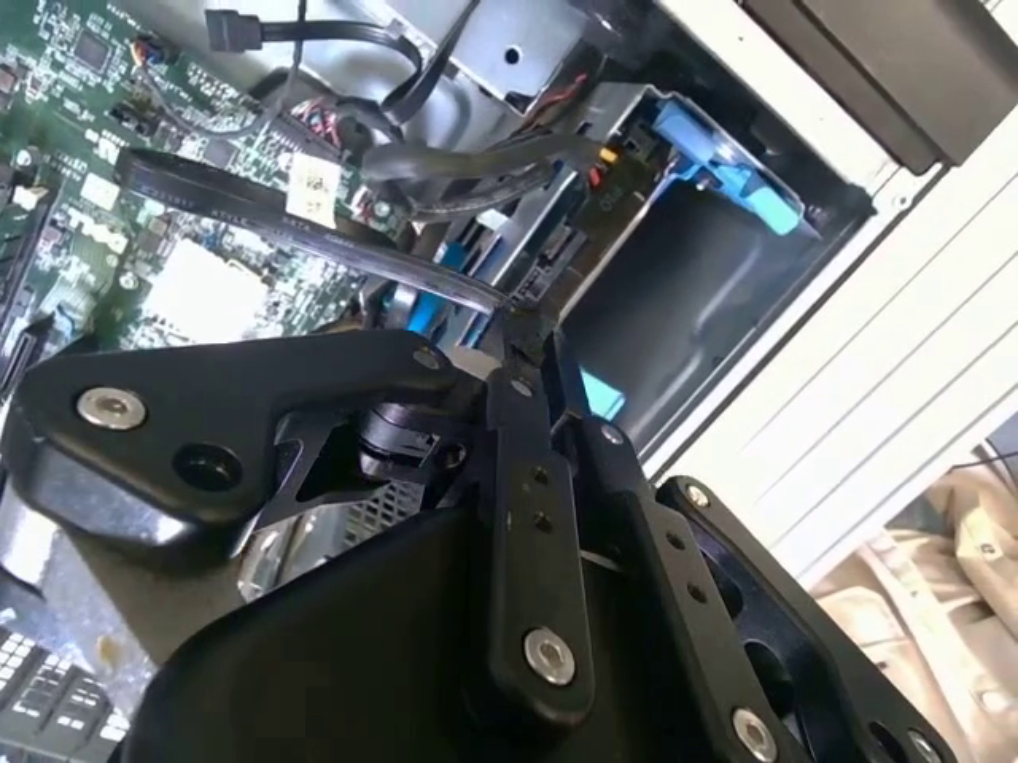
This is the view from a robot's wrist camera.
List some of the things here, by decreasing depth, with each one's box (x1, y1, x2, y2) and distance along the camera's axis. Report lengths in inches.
beige cloth: [813, 466, 1018, 763], 22.3 in
green circuit board: [0, 0, 359, 353], 11.7 in
black cable connector: [205, 10, 262, 52], 9.2 in
blue plastic latch: [713, 165, 802, 235], 6.7 in
blue plastic latch: [654, 102, 717, 165], 6.3 in

